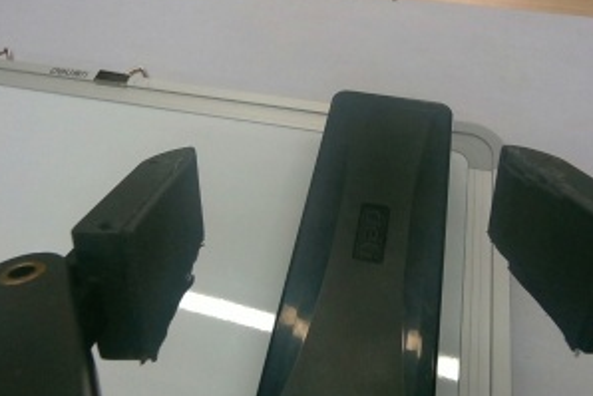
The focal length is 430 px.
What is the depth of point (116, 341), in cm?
7.3
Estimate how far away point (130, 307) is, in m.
0.071
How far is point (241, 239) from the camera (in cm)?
18.4
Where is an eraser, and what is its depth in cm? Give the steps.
Position in the image: (373, 269)
Edges: (293, 253), (442, 263)
Span in pixels = sqrt((442 - 293)**2 + (263 - 253)**2) = 149 px
True span ~ 4.9 cm
Distance from the camera = focal length * true span / span in pixels = 430 * 4.9 / 149 = 14.1 cm
